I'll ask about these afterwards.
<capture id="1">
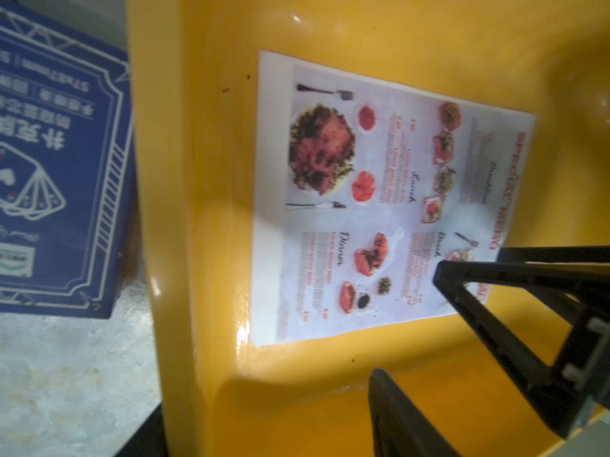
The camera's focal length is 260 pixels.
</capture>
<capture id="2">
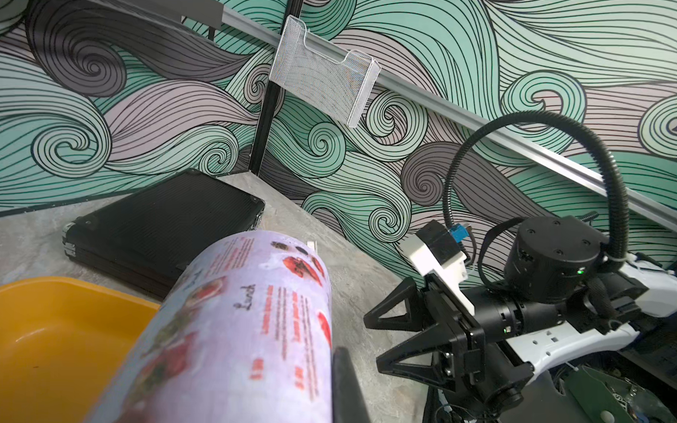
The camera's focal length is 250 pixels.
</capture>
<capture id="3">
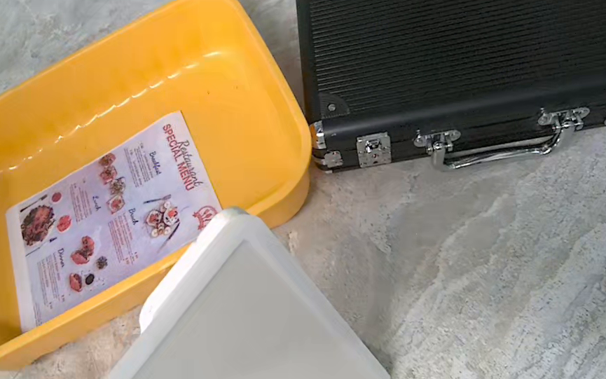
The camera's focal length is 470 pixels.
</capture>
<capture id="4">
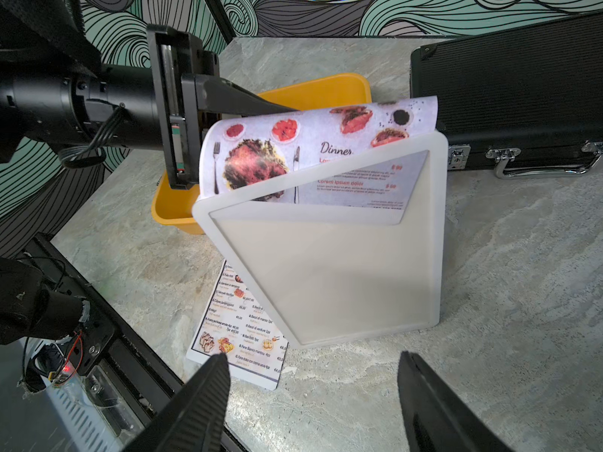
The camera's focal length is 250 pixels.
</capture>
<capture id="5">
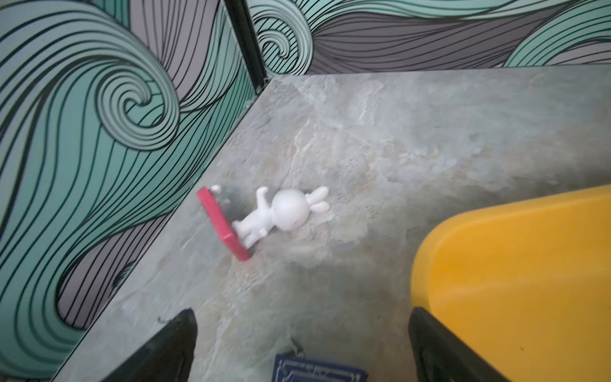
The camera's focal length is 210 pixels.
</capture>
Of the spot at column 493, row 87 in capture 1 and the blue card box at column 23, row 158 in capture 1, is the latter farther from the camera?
No
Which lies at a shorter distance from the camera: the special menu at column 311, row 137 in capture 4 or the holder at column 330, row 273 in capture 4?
special menu
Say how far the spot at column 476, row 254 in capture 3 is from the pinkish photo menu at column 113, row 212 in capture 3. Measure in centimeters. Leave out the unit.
32.9
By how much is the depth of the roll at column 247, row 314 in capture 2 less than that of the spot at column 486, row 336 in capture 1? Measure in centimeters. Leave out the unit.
6.9
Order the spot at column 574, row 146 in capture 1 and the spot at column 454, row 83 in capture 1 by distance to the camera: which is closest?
spot at column 454, row 83 in capture 1
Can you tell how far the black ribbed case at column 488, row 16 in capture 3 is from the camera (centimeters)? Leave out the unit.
40.0
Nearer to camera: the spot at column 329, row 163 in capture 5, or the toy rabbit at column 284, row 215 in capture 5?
toy rabbit at column 284, row 215 in capture 5
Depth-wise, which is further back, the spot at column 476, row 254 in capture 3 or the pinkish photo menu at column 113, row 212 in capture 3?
pinkish photo menu at column 113, row 212 in capture 3
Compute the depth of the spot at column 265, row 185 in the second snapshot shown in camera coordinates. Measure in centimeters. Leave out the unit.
79.0
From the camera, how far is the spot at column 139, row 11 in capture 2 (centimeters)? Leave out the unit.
32.1
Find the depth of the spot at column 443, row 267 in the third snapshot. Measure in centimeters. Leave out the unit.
38.0
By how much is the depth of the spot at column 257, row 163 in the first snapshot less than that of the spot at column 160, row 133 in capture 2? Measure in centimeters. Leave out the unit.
44.8
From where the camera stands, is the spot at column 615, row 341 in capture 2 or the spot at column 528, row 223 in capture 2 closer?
spot at column 528, row 223 in capture 2
